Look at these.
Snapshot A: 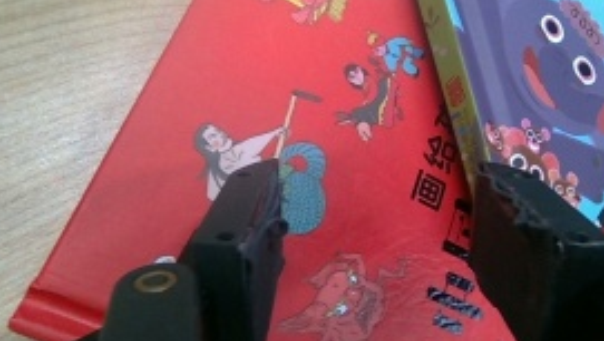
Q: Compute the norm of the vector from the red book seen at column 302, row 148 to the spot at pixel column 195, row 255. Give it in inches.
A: 2.0
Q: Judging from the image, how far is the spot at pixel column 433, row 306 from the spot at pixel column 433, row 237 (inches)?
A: 0.7
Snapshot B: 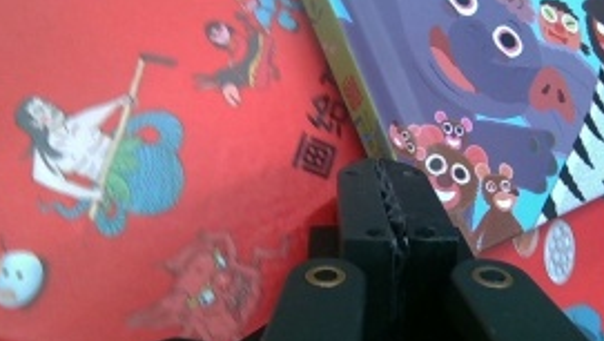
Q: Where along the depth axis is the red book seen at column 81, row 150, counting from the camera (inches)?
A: 3.9
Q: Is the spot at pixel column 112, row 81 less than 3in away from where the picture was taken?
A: nope
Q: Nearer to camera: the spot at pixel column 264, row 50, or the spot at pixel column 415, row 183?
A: spot at pixel column 415, row 183
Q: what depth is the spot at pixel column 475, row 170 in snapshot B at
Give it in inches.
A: 4.5
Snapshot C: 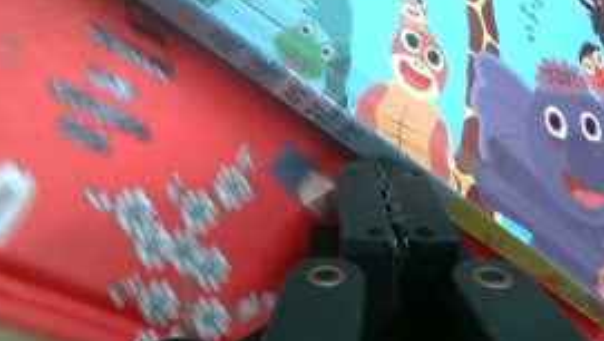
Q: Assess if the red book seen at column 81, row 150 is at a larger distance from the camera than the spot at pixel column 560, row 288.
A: nope
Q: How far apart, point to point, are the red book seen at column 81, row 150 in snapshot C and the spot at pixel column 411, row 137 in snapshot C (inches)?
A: 2.5
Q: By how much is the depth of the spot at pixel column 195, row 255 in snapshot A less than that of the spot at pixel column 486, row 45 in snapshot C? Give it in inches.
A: 1.9
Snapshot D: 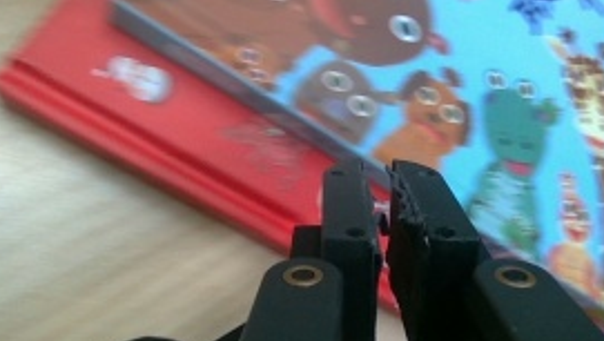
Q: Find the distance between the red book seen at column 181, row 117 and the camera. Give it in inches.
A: 4.9
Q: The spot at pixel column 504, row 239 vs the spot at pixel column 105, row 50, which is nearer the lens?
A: spot at pixel column 105, row 50
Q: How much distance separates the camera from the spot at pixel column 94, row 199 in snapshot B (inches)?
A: 3.8
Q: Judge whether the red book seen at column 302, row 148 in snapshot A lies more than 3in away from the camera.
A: yep
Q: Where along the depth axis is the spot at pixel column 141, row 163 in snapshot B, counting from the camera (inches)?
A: 4.0
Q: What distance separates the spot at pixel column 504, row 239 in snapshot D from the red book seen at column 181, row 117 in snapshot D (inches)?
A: 4.1
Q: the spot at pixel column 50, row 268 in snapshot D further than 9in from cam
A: nope
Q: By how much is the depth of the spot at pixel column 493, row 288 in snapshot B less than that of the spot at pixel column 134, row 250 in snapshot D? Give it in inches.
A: 2.3
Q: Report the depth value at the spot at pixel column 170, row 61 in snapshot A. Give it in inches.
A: 4.4
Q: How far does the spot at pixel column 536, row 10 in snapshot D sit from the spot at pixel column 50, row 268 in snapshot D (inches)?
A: 7.3
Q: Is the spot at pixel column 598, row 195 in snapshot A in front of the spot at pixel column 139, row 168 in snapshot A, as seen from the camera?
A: nope
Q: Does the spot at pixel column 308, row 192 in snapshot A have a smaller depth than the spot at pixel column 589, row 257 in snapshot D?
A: yep
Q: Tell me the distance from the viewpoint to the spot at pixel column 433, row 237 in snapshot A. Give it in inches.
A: 4.8
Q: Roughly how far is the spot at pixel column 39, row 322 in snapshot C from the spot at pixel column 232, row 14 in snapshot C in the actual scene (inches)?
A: 2.5
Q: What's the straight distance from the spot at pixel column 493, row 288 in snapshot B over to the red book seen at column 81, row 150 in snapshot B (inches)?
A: 3.2
